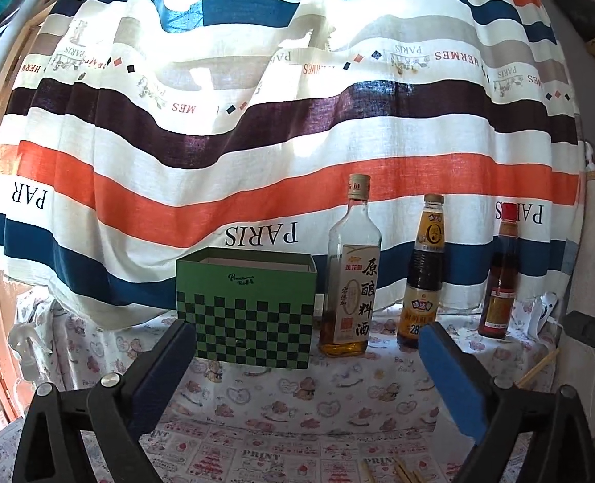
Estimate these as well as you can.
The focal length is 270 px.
Tell me the distance between the cooking wine bottle @ (353, 276) and the red-capped bottle @ (500, 281). Answer in mm. Digits only.
304
what is distance of the green checkered open box @ (246, 310) to the camera
Answer in mm. Digits only.
321
So how far away from us is the cooking wine bottle @ (353, 276) in this picture in mm? Digits only.
356
From the camera, how far is the red-capped bottle @ (500, 281) in mm? Digits only.
400
dist the surface at (175, 114) to the green checkered open box @ (246, 310) in mm? Digits only.
359
Camera distance of the striped curtain @ (262, 125) in mm? Digits only.
353
the camera and the dark soy bottle @ (424, 276) more than 200 mm apart?
Yes
Which sits further from the lens, the surface at (175, 114) or the surface at (155, 404)?
surface at (175, 114)
